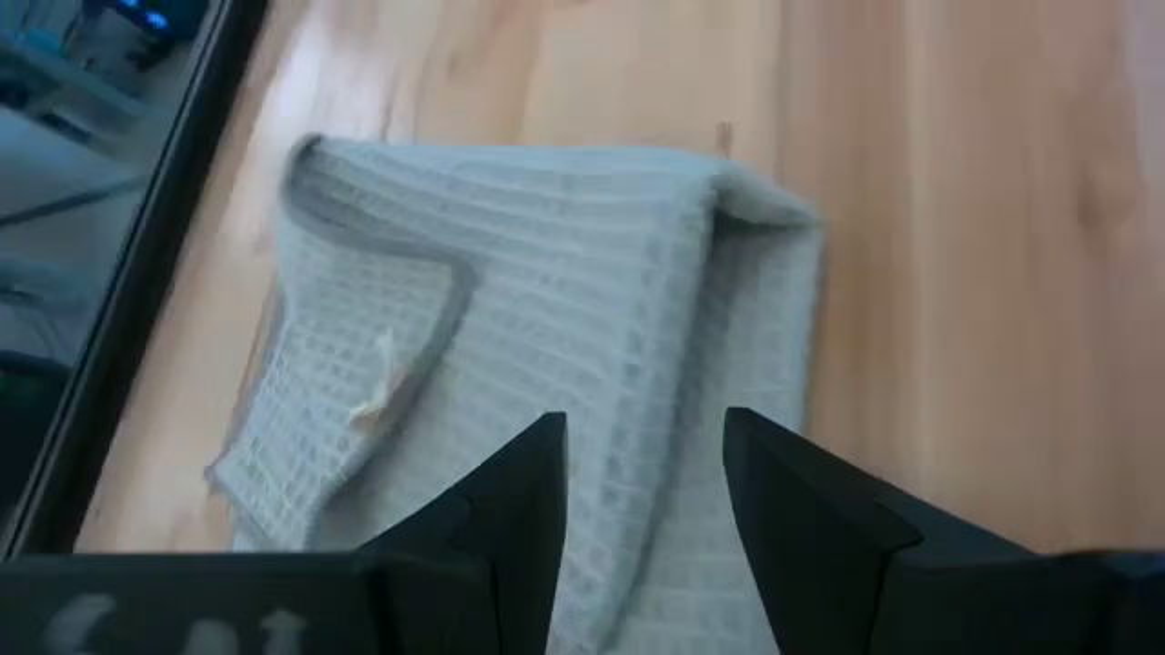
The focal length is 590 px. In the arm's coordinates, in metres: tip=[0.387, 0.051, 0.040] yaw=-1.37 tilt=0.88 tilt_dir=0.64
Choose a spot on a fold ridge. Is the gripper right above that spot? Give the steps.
Fold ridge: at (638, 448)
Where the gripper would land: (713, 475)
Gap right in the image ≈ -0.014 m
Gap up in the image ≈ 0.005 m
Image right, in the arm's axes = (cos(yaw), sin(yaw)) = (cos(-1.37), sin(-1.37)) = (0.199, -0.980)
Image up, in the arm's axes = (-sin(yaw), cos(yaw)) = (0.980, 0.199)
Move = gap right × image right + gap up × image up = -0.014 × (0.199, -0.980) + 0.005 × (0.980, 0.199) = (0.002, 0.015) m
New position = tip + move = (0.387, 0.051) + (0.002, 0.015) = (0.389, 0.066) m
Distance to move = √(0.002² + 0.015²) = 0.015 m
Lined up (within 0.02 m)? 0.015 < 0.02, so yes
